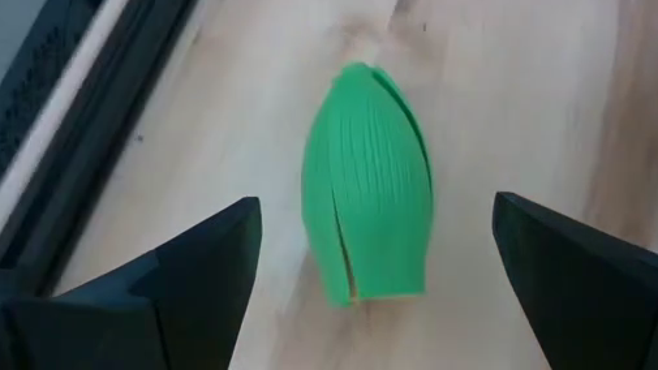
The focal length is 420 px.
How much is the width of the green pod in mm?
I'd put it at 47 mm.

What is the length of the green pod at its widest or tallest, whichever is longer in mm?
Looks like 87 mm.

what depth is the green pod at
I need it in mm.
Its depth is about 140 mm.

